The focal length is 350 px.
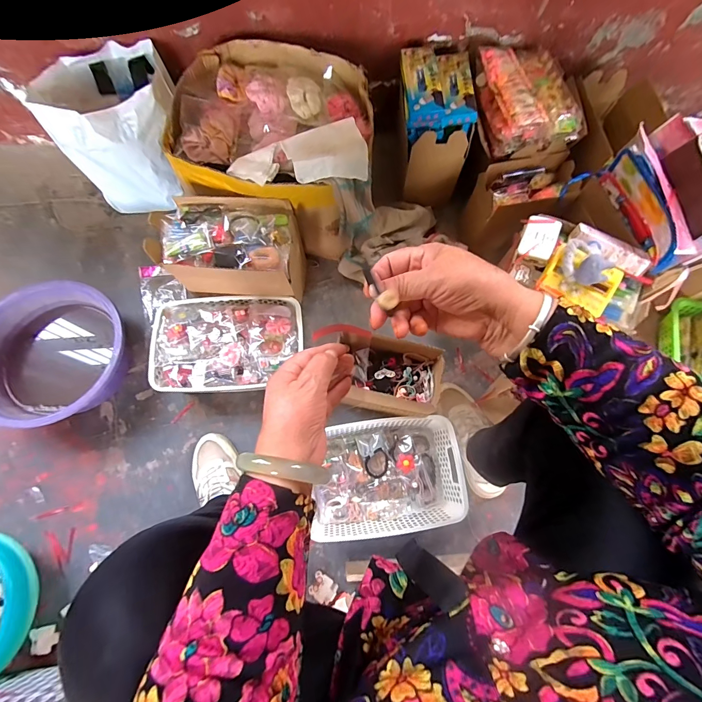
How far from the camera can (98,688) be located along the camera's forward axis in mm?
244

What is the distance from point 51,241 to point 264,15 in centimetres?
71.8

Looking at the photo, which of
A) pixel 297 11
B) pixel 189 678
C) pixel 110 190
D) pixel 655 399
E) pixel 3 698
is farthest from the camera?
pixel 110 190

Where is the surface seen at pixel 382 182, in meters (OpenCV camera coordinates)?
(0.092, -0.498, 1.042)

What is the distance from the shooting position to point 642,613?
8.17 inches

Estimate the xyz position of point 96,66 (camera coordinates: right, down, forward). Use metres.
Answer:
(-0.544, -0.609, 0.755)

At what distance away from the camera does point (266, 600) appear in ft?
0.765

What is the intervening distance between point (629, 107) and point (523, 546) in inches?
41.28

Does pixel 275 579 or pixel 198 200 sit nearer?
pixel 275 579

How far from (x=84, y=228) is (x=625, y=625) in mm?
1172

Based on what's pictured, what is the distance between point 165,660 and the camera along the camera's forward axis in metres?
0.221

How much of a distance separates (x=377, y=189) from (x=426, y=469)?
810mm

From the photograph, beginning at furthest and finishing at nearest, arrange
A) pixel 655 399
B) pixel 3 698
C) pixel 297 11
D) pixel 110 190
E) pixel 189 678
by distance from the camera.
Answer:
pixel 110 190 → pixel 297 11 → pixel 3 698 → pixel 655 399 → pixel 189 678

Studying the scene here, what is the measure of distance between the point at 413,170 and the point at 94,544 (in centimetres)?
103.3

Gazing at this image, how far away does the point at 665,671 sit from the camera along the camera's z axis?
0.174 meters

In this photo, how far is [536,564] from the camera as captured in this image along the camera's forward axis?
13.91 inches

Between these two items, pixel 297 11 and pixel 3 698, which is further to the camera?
pixel 297 11

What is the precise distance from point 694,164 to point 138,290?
110.1 cm

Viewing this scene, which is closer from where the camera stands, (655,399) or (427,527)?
(655,399)

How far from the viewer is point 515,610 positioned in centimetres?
24.0

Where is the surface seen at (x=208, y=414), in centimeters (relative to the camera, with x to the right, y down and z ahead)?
(-31.0, 13.9, 76.9)

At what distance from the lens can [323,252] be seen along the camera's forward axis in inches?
33.00

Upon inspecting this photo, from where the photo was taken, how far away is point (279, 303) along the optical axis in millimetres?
764
